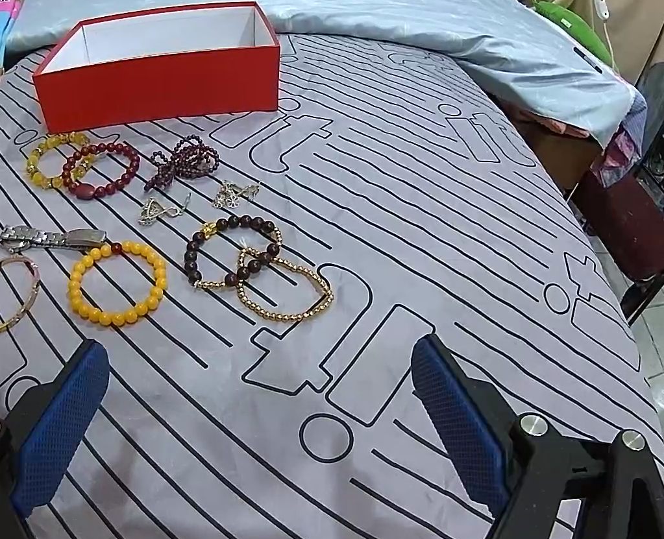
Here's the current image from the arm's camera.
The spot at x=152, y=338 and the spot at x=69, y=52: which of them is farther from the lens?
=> the spot at x=69, y=52
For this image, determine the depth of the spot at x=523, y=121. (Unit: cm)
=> 61.0 centimeters
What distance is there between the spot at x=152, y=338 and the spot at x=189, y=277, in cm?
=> 4.4 centimeters
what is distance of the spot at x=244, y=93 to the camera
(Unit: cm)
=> 33.1 centimeters
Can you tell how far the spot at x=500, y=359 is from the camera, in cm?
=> 22.4 centimeters
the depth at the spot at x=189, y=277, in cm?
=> 22.6 centimeters
